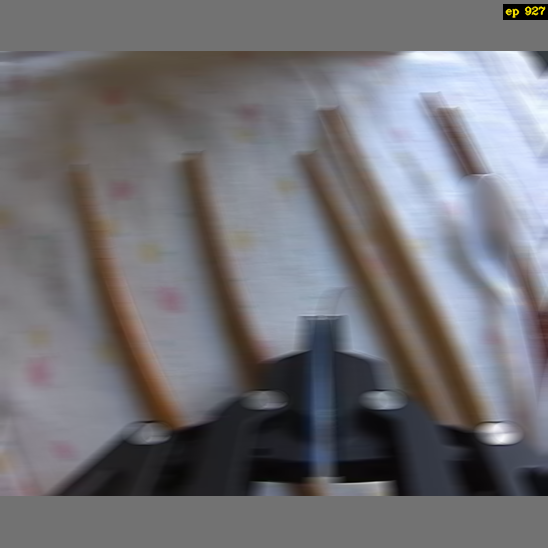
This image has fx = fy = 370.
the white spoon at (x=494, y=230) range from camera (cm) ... 16.8
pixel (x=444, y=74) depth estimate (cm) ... 20.8
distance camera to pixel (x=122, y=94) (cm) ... 14.8
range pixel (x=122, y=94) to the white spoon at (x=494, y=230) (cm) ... 20.0
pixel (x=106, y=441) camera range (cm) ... 11.4
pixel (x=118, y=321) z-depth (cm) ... 12.6
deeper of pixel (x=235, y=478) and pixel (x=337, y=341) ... pixel (x=337, y=341)
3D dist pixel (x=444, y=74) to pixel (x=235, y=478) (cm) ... 26.0
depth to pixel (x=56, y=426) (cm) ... 11.0
